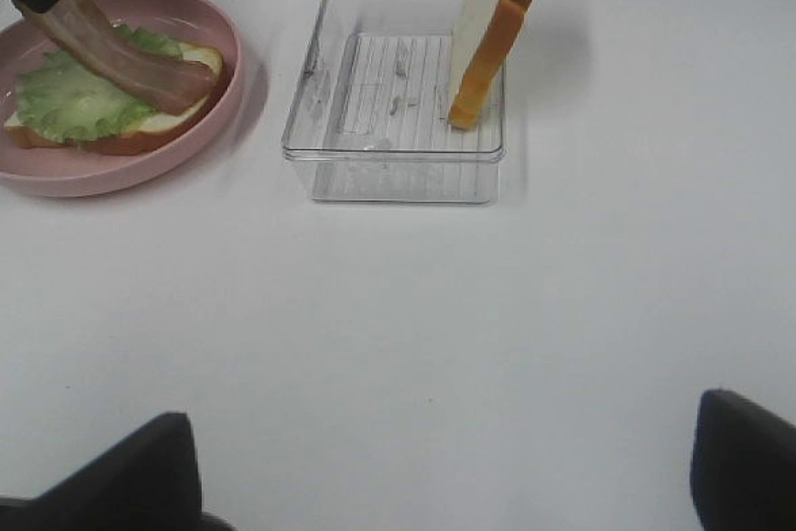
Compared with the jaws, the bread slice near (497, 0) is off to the right.
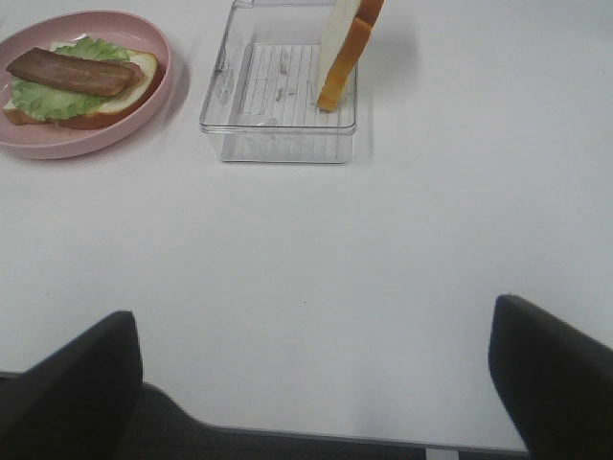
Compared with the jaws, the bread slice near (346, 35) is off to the right.
